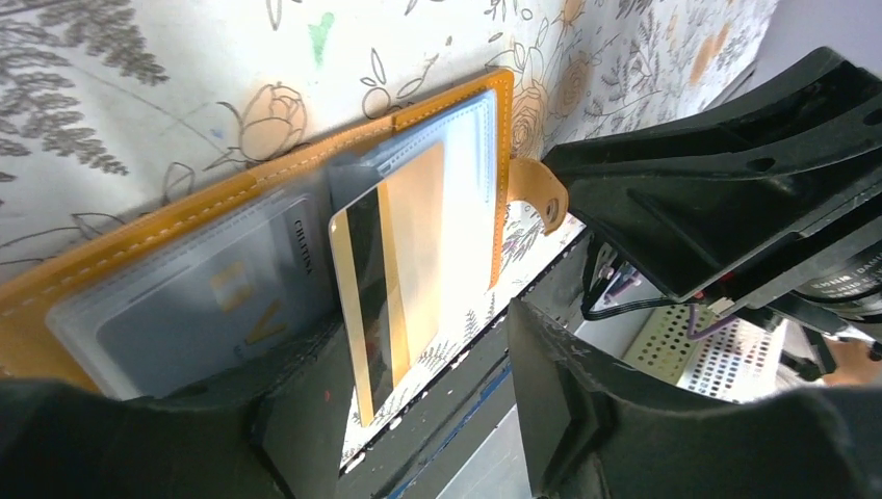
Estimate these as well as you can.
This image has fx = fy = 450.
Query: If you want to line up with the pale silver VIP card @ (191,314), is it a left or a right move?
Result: Should be left.
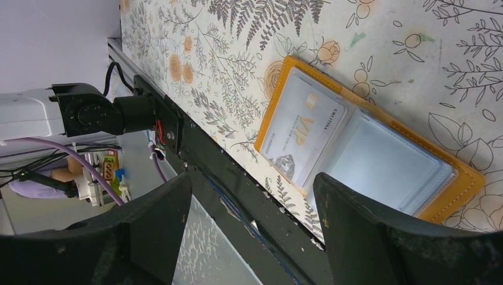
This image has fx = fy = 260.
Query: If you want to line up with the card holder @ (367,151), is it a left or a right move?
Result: Should be right.
